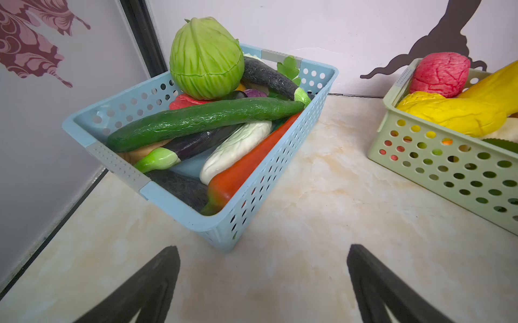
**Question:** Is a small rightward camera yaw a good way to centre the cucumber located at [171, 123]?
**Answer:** No

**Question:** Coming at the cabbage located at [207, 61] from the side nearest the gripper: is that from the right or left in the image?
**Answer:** Right

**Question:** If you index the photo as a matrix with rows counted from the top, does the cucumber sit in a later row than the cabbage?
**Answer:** Yes

